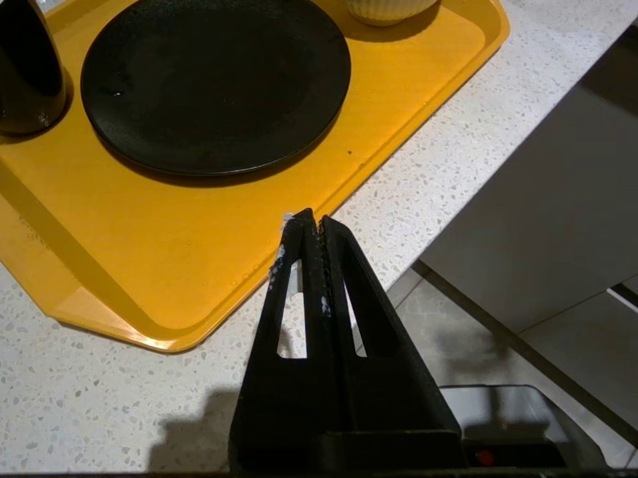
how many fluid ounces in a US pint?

16 US fluid ounces

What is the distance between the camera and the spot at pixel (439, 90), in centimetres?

36 centimeters

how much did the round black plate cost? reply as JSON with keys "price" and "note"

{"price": null, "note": "can't tell the price from a photo"}

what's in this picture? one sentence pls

A black gripper points at a yellow tray on a speckled white counter, with a black plate, a dark object and part of a pale ribbed dish on the tray.

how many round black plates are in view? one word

One

